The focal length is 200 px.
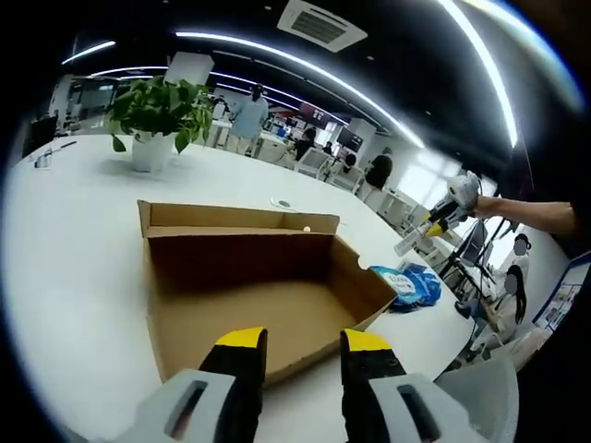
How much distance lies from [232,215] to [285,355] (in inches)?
10.98

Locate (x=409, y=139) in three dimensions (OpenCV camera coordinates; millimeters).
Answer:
(2836, -2705, 4183)

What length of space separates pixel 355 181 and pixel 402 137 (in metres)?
2.863

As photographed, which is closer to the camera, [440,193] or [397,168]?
[440,193]

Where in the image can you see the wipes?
(406, 284)

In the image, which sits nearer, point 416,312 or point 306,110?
point 416,312

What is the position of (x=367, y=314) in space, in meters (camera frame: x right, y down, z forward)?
(0.103, 0.121, 0.288)

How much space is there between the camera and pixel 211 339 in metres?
0.182

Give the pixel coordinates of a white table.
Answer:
(75, 277)

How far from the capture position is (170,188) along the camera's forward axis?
1.314 feet

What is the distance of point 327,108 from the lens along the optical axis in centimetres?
498.9

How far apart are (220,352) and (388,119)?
5430 mm

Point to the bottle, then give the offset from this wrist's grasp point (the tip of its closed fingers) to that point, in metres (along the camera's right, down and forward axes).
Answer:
(414, 240), offset (0.282, -0.049, 0.316)

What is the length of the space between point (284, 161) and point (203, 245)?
114.16 inches

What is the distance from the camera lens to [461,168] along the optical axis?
10.507 ft

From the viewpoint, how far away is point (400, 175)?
447.9cm

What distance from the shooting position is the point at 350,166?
2.921m

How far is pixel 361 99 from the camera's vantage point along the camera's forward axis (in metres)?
3.616

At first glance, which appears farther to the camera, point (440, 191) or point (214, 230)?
point (440, 191)

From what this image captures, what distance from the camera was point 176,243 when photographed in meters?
0.183

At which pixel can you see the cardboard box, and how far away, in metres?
(267, 295), 0.277 metres
